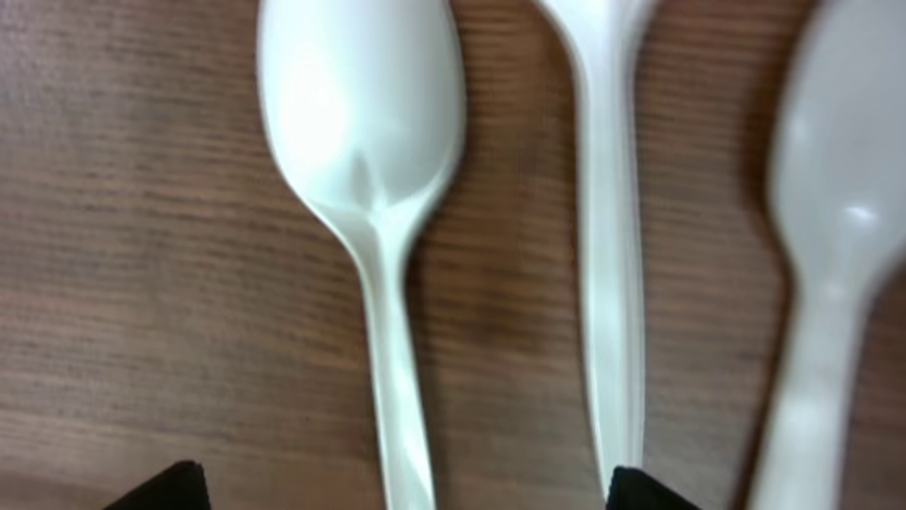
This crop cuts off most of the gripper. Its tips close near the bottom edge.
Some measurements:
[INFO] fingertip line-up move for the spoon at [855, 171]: right: 8.8 cm, then up: 5.0 cm
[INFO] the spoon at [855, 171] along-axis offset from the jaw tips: 3.3 cm
